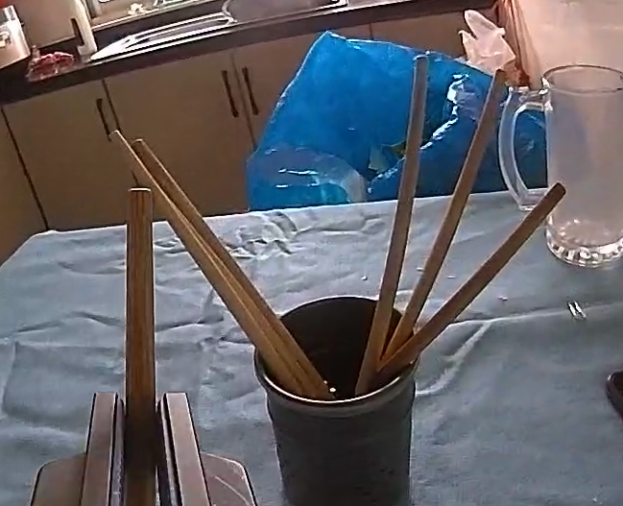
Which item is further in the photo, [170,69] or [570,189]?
[170,69]

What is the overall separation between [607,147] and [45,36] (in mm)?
2072

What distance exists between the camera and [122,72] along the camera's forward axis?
1492 millimetres

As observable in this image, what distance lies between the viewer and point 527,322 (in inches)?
16.88

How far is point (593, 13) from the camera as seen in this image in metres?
0.776

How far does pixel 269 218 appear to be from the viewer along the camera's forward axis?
631 mm

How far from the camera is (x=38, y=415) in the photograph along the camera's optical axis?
0.403 metres

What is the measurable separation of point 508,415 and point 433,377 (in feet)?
0.205

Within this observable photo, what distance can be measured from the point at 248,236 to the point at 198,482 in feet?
1.713

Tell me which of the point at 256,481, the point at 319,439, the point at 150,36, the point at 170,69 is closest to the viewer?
the point at 319,439

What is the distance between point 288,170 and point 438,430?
53.1 cm

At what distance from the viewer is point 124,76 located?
4.911 ft

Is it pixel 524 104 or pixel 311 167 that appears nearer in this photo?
pixel 524 104

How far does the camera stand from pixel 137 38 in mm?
1854

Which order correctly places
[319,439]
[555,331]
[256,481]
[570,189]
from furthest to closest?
1. [570,189]
2. [555,331]
3. [256,481]
4. [319,439]

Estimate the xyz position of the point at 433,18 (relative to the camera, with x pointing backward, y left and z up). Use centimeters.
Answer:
(-138.1, -33.5, 56.9)

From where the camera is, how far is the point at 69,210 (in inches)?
67.99

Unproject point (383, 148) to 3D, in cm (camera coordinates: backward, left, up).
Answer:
(-88.8, -11.4, 15.6)

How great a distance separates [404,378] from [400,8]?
131.1 centimetres

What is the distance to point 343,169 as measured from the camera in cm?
85.8

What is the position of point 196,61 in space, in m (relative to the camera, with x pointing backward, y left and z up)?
(-1.474, 0.284, 0.502)

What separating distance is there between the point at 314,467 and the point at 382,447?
35 millimetres

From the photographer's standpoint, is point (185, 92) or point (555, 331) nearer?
point (555, 331)
